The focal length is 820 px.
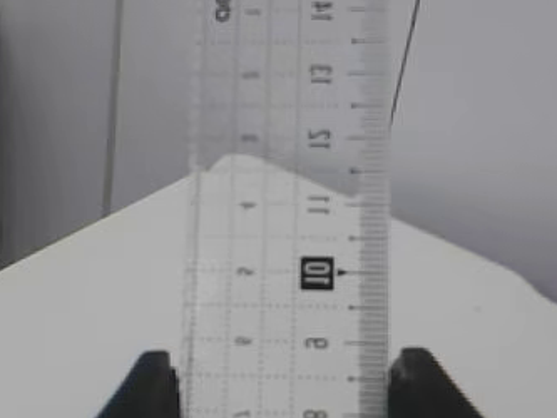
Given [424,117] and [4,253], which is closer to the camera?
[424,117]

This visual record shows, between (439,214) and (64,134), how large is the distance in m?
0.713

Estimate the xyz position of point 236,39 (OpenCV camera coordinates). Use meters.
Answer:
(-0.006, -0.026, 0.124)

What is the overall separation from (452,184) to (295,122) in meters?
0.893

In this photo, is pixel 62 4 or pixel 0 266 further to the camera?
pixel 0 266

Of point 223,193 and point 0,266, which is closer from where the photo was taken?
point 223,193

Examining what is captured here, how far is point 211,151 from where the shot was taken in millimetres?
122

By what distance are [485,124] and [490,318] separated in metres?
0.226

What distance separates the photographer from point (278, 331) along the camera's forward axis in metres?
0.114

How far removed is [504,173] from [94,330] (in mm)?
490

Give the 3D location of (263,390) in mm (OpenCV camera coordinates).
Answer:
(-2, 25, 112)

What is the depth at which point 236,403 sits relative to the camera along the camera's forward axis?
11.2 cm

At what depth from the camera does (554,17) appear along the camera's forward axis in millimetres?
847

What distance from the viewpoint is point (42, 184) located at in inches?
60.31

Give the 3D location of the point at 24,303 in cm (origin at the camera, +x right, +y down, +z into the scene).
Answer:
(-24.6, 9.2, 80.2)

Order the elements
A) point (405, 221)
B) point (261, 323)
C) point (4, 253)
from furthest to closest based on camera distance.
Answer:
point (4, 253), point (405, 221), point (261, 323)

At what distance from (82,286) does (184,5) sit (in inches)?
17.89

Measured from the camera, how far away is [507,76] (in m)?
0.899

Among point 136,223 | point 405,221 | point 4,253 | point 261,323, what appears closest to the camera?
point 261,323

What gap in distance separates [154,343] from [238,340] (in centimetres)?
67.1

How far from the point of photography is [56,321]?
78.1cm

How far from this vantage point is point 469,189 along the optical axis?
979 mm

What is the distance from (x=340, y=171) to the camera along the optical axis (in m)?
0.119
